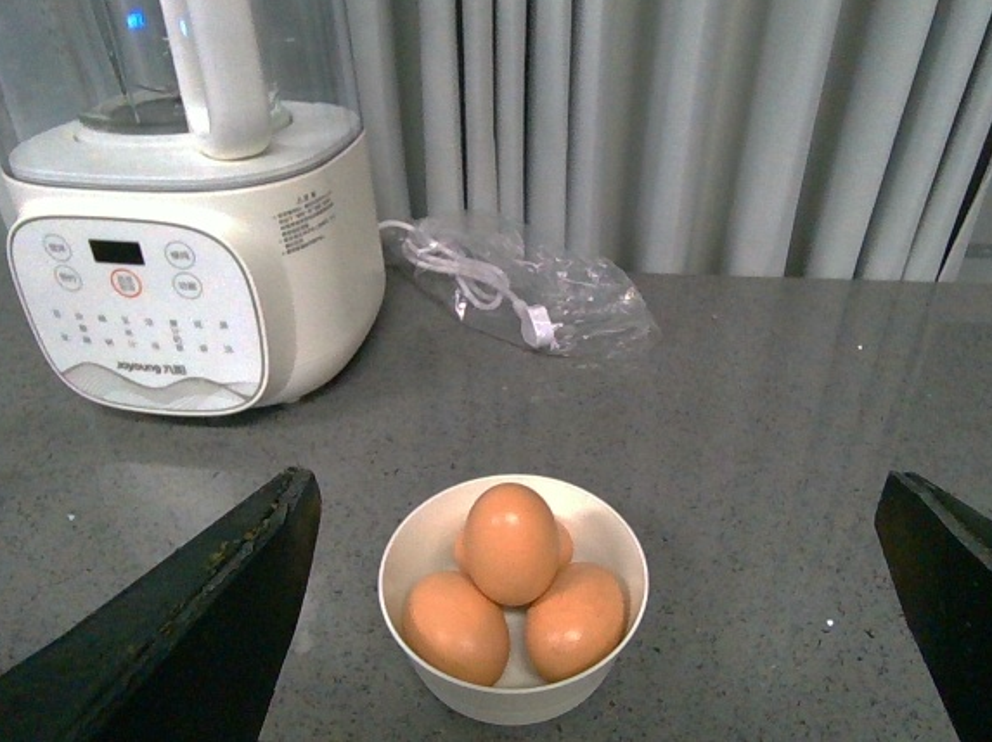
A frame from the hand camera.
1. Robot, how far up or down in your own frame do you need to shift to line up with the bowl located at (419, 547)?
Target offset 18.1 cm down.
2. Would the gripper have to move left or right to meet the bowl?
Easy: left.
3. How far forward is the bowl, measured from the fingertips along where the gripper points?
The bowl is 15.7 cm ahead.
